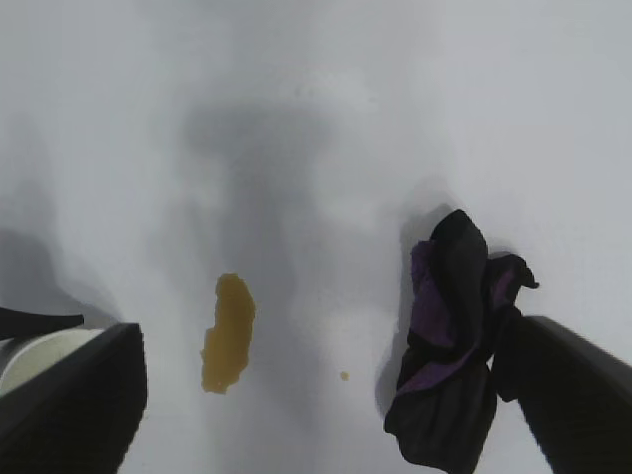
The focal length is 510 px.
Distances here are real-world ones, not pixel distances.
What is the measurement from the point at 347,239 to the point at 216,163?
104 millimetres

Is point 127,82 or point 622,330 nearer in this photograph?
point 622,330

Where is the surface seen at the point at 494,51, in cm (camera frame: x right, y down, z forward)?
(9.4, -9.8, 27.0)

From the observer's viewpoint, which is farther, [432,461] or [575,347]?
[432,461]

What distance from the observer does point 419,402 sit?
25.5cm

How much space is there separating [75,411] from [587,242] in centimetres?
23.9

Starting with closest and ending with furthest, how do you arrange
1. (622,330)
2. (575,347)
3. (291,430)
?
1. (575,347)
2. (622,330)
3. (291,430)

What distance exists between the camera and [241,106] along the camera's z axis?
33.0 cm

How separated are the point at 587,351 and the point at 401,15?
0.792 ft

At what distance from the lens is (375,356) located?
292mm

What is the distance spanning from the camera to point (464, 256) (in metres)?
0.241

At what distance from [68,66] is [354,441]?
1.088ft

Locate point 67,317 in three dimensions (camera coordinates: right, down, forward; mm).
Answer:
(-169, 55, 356)

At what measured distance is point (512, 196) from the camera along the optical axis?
26.5cm

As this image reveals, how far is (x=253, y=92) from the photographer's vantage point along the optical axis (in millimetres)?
327

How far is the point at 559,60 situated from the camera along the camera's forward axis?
0.848ft

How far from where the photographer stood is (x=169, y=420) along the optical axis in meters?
0.346

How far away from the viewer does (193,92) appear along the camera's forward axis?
344 mm

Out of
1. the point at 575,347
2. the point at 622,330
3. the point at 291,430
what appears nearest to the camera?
the point at 575,347

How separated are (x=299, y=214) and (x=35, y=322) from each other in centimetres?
18.4

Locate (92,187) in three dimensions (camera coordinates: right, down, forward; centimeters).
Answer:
(-16.2, -3.6, 37.7)

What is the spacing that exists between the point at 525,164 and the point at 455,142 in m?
0.037

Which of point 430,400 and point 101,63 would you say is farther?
point 101,63
